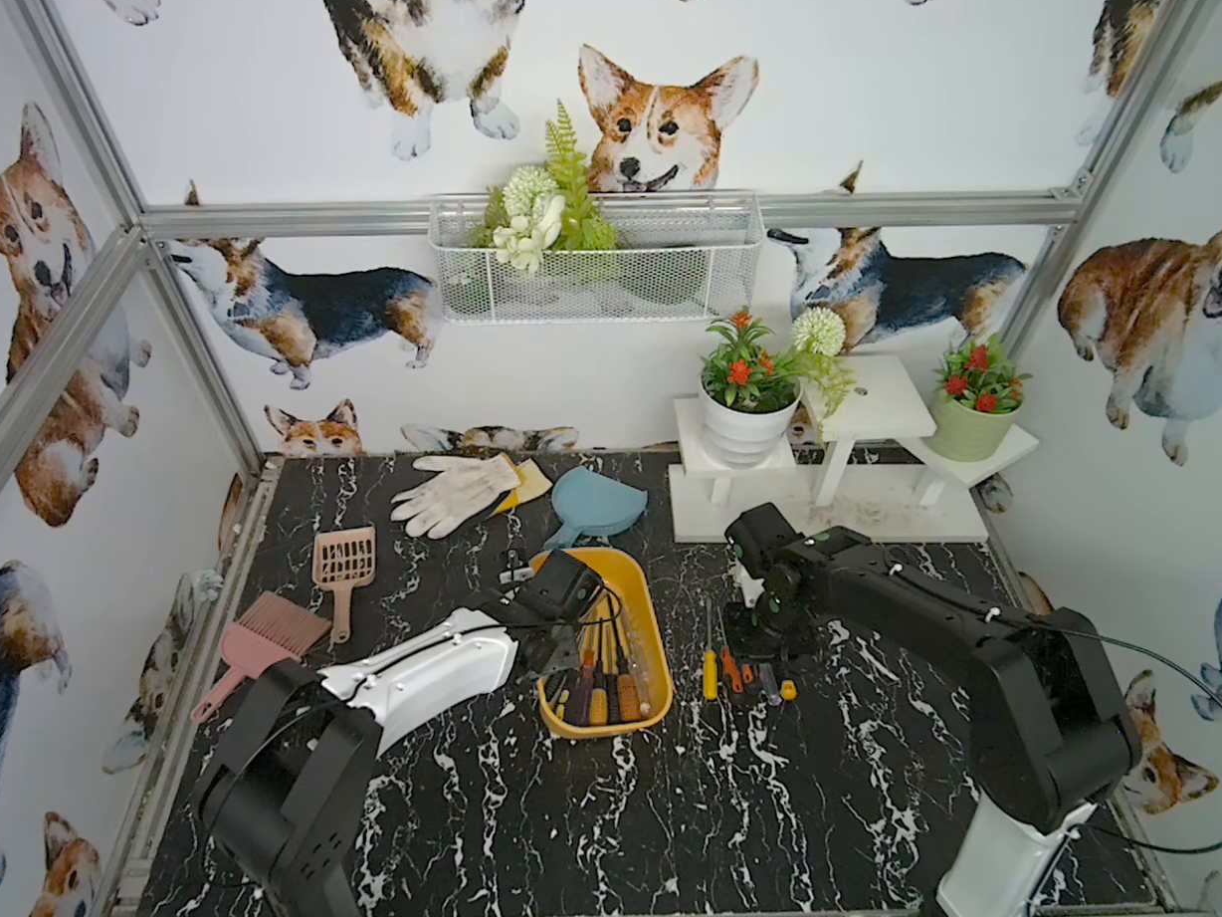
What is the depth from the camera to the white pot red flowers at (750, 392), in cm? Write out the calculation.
Edge pixels: (750, 316), (750, 467)
True size ≈ 19.4 cm
Size in pixels = 467 − 316 = 151 px
Focal length ≈ 740 px
Depth = focal length × true size ÷ size in pixels = 740 × 19.4 ÷ 151 = 95.1 cm
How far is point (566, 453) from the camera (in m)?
1.256
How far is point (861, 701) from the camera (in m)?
0.957
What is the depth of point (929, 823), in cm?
85.8
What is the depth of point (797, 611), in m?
0.754
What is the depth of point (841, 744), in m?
0.921
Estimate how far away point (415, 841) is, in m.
0.851
